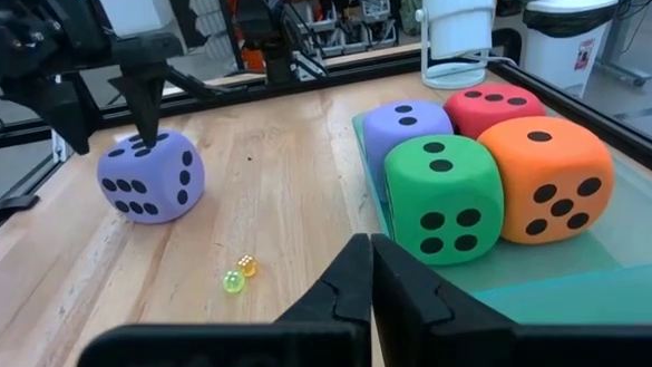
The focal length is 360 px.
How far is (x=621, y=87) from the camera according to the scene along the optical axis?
2.166 metres

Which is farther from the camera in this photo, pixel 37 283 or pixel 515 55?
pixel 515 55

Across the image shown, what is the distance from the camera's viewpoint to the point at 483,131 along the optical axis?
31.9 centimetres

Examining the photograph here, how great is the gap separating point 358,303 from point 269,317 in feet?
0.767

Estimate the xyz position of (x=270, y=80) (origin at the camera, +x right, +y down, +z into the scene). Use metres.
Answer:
(-0.101, -0.187, 0.669)

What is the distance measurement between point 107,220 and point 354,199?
11.38 inches

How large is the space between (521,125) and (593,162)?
0.198ft

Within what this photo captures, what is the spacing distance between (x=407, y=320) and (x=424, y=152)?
22.5 centimetres

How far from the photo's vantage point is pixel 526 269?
27.2 cm

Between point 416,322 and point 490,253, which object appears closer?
point 416,322

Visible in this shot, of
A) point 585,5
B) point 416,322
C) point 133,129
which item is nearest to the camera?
point 416,322

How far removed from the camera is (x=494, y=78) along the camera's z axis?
0.583m

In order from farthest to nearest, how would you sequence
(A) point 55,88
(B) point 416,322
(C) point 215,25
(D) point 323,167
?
(C) point 215,25 > (D) point 323,167 > (A) point 55,88 > (B) point 416,322

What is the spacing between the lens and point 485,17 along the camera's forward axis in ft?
1.730

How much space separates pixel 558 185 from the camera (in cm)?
25.3

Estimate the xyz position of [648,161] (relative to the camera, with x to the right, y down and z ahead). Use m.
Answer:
(0.316, -0.022, 0.346)

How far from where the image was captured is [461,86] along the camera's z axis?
0.572 meters

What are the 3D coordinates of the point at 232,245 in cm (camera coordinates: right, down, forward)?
(-9.0, 6.1, 35.3)

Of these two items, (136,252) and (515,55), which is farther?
(515,55)

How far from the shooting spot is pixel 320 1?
2.126 meters

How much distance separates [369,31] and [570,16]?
1.046 meters

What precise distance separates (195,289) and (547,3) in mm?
2274

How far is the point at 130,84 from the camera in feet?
1.034
